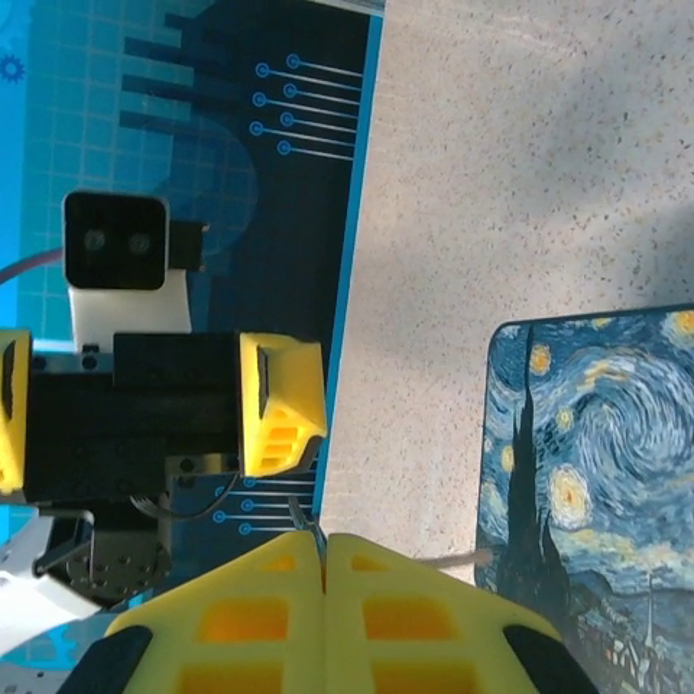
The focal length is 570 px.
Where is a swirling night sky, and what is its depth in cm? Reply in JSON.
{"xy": [657, 405], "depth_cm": 17.4}
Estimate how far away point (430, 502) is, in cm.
46.8
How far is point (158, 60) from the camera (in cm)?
69.2
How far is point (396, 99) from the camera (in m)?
0.615
